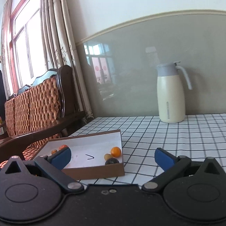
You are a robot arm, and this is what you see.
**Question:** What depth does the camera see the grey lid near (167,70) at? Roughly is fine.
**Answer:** 504 millimetres.

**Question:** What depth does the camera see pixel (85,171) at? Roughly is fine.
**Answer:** 313 millimetres.

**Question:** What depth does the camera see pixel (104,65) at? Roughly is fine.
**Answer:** 781 millimetres.

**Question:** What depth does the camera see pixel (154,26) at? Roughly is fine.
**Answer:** 562 millimetres.

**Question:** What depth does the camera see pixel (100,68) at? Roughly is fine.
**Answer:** 802 millimetres.

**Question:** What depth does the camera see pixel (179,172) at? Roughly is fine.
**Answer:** 65 millimetres.

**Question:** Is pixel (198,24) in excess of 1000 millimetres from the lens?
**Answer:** Nope.

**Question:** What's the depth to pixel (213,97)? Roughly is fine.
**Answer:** 526 millimetres.

